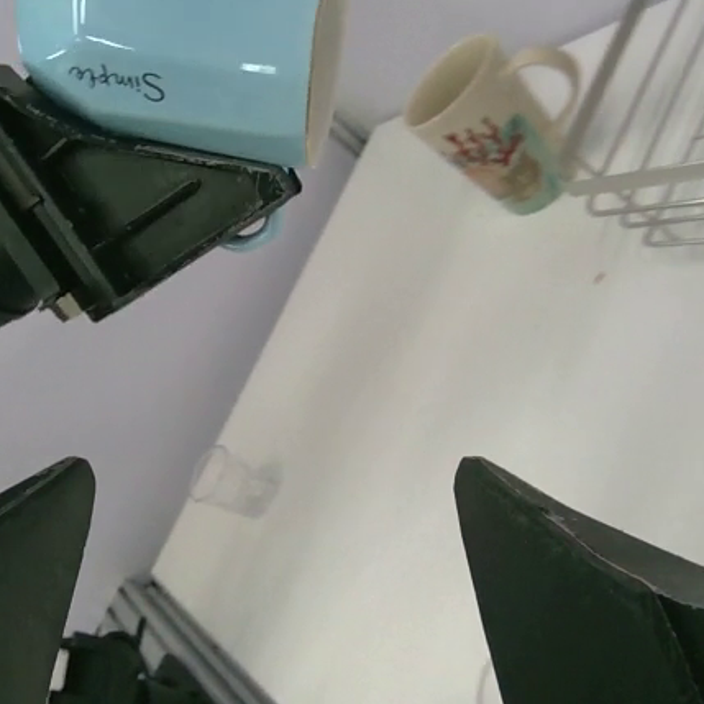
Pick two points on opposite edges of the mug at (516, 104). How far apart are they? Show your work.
Real size ≈ 11.4 cm
Edge pixels: (463, 171), (560, 52)
Size in pixels = √((560 - 463)² + (171 - 52)²) = 154 px
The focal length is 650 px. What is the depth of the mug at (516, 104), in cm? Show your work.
Distance from the camera = focal length · real size / size in pixels = 650 · 11.4 / 154 = 48.1 cm
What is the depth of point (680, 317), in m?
0.41
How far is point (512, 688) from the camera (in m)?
0.11
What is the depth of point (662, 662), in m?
0.07
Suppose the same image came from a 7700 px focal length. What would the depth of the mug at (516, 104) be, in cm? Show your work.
Distance from the camera = focal length · real size / size in pixels = 7700 · 11.4 / 154 = 570.0 cm
